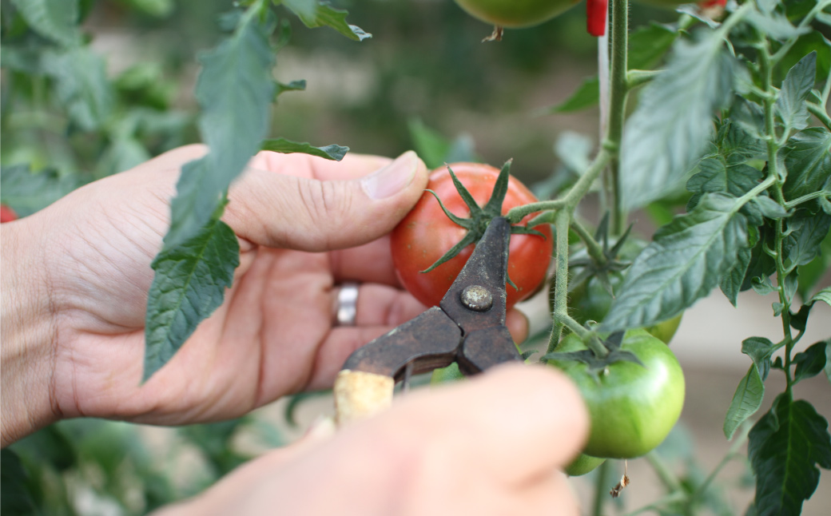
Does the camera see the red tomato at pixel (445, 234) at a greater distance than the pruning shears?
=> Yes
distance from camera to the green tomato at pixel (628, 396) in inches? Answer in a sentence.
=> I'd estimate 10.6 inches.
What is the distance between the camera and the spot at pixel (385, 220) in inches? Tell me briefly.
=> Approximately 14.4 inches.
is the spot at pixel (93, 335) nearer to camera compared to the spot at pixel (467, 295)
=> No
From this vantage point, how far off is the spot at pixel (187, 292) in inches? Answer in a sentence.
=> The spot at pixel (187, 292) sits about 10.8 inches away.
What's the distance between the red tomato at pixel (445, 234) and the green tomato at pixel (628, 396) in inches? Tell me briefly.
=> About 4.2 inches.
